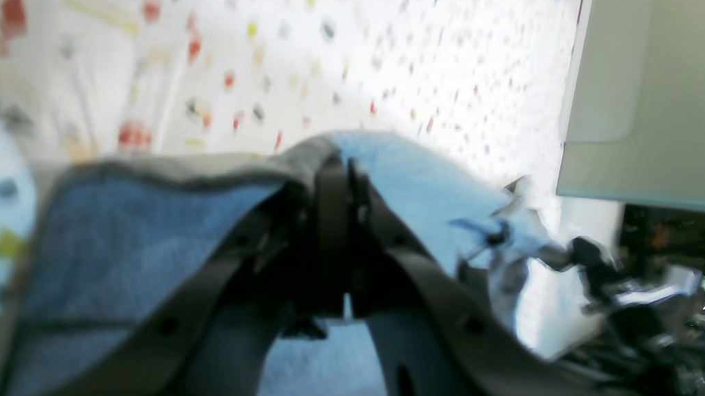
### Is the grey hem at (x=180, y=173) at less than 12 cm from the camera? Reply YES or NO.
NO.

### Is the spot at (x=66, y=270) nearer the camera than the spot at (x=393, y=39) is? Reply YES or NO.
YES.

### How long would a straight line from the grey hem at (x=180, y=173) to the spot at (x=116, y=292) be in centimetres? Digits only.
6.3

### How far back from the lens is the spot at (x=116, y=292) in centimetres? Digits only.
15.5

